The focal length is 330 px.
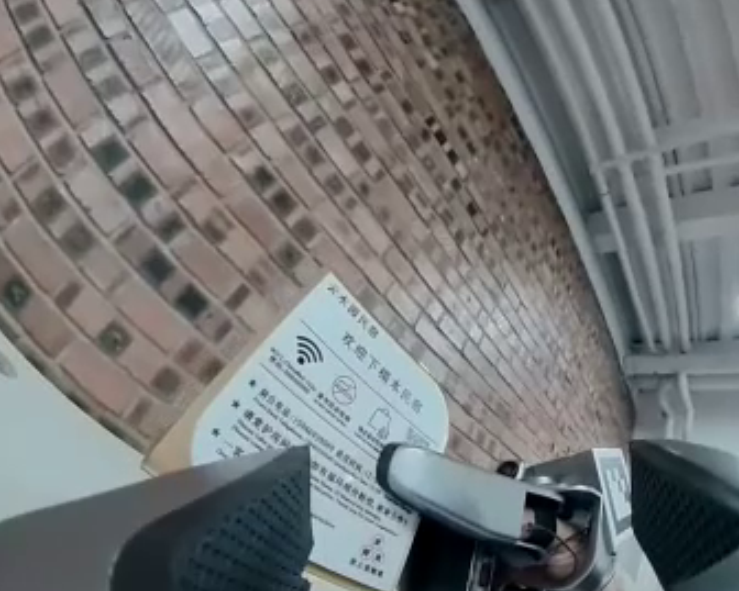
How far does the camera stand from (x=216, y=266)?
0.58 metres

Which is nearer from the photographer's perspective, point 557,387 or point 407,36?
point 407,36

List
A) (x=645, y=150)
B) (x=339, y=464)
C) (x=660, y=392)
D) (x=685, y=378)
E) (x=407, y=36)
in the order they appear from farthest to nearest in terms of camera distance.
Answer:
(x=660, y=392), (x=685, y=378), (x=645, y=150), (x=407, y=36), (x=339, y=464)

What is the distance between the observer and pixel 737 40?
66.8 cm

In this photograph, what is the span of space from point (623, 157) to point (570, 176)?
0.73 metres

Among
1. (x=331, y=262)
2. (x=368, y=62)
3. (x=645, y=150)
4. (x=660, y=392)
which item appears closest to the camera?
(x=331, y=262)

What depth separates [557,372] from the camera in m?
1.32

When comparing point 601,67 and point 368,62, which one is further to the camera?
point 601,67

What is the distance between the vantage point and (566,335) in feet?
4.63

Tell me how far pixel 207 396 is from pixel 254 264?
524 millimetres

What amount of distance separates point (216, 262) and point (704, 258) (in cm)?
281.3

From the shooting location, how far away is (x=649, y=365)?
78.06 inches

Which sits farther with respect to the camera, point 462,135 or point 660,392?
point 660,392

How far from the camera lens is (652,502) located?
0.05 meters

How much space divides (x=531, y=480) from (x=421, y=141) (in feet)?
2.96

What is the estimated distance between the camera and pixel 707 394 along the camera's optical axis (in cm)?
189.0

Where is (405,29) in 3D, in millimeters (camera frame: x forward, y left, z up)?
(870, -62, 835)

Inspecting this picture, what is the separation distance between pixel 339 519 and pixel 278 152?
0.66m

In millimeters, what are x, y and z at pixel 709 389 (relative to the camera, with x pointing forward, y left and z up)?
(1765, -2737, -887)

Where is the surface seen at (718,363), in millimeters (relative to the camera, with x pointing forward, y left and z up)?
(1601, -2596, -604)

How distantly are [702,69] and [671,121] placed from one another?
354mm

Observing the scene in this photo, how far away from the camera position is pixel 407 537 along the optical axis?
0.15m

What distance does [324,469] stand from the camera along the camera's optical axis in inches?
5.43
